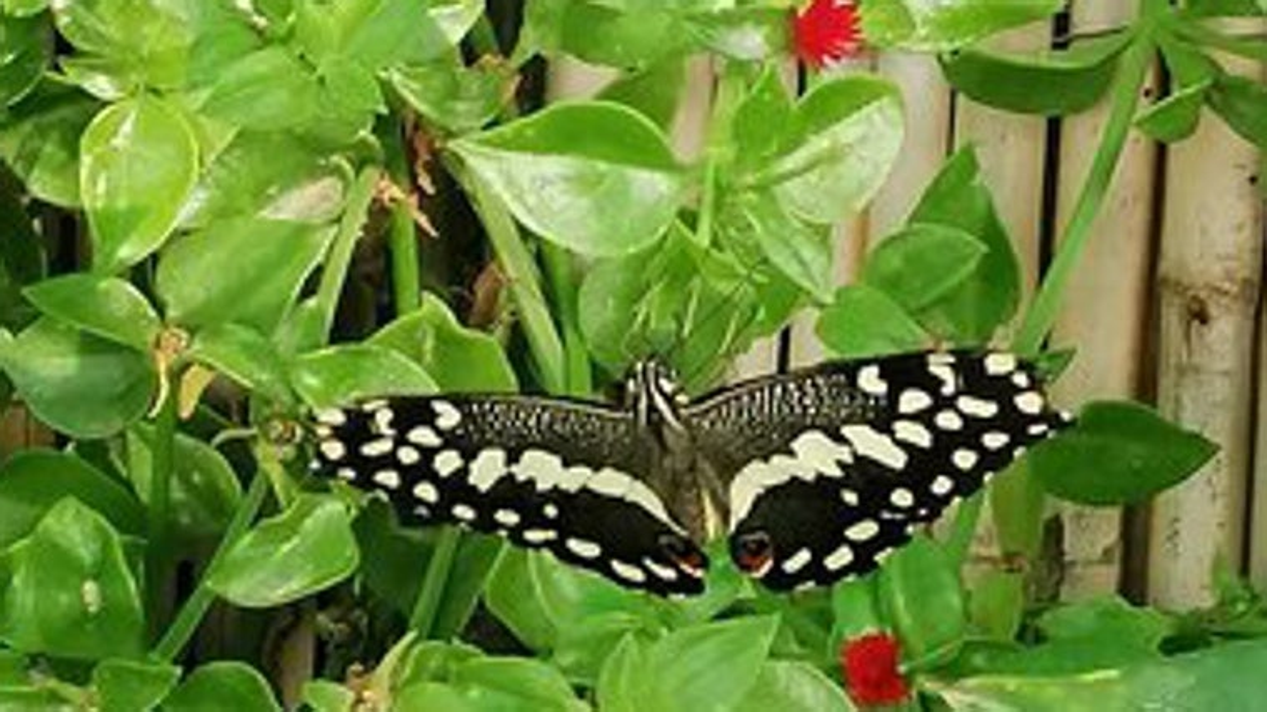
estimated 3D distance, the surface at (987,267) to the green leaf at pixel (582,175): 7 centimeters.
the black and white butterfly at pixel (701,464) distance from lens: 60 centimeters.
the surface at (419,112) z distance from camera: 63 centimeters.
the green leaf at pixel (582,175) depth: 61 centimeters.
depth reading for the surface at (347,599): 68 centimeters.
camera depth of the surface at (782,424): 60 centimeters.
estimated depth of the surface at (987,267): 66 centimeters.
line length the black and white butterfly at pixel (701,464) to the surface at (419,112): 6 centimeters.
